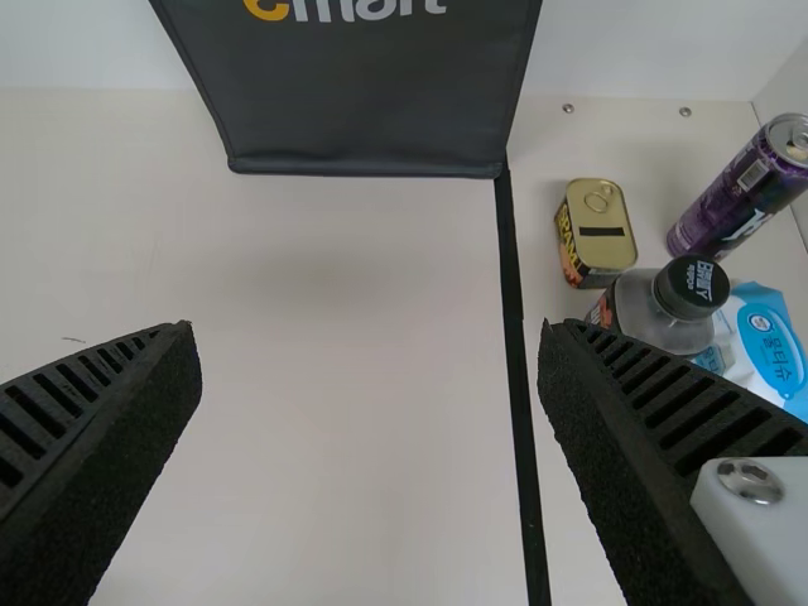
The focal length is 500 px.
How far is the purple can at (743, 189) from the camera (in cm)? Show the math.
True span ≈ 5.4 cm
Opposite edges: (724, 170), (771, 216)
Span in the image = sqrt((771 - 724)^2 + (216 - 170)^2) = 66 px
Depth = focal length * true span / span in the image = 500 * 5.4 / 66 = 40.9 cm
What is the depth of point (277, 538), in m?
0.39
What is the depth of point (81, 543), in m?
0.07
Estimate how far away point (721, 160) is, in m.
0.58
